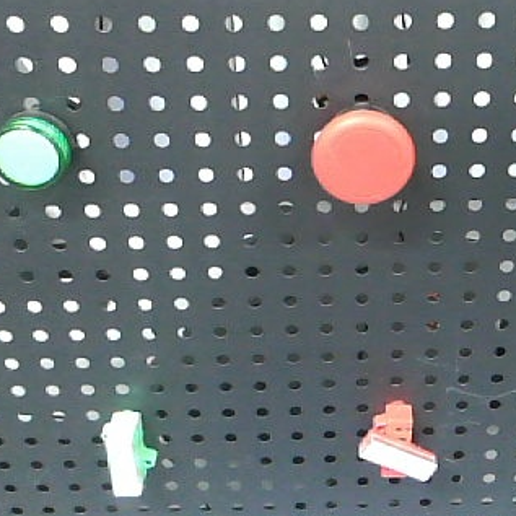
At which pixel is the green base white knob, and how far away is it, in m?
(126, 427), 0.372 m
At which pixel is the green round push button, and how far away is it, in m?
(28, 150), 0.304 m
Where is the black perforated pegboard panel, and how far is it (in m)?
(238, 174), 0.325 m
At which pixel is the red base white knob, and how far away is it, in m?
(393, 428), 0.375 m
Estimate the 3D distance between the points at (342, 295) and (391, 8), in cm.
12.9
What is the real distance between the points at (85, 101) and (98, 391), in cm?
14.6
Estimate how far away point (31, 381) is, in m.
0.371
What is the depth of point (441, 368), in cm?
37.2
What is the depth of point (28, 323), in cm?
35.6
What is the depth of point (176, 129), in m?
0.315
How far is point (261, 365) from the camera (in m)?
0.367
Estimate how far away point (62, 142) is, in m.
0.304
